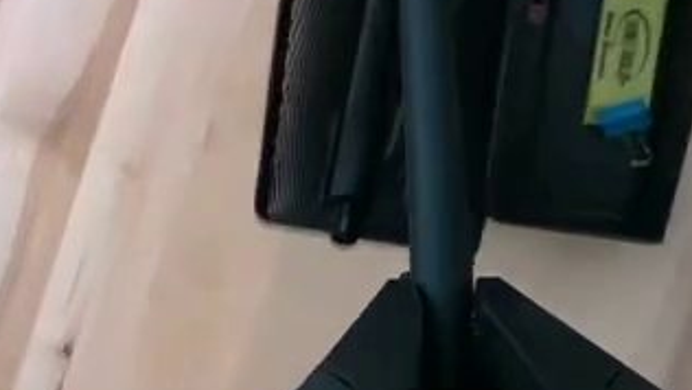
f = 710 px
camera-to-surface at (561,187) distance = 240 mm
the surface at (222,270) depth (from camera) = 281 mm
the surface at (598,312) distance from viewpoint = 246 mm
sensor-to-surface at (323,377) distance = 73 mm
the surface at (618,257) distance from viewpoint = 243 mm
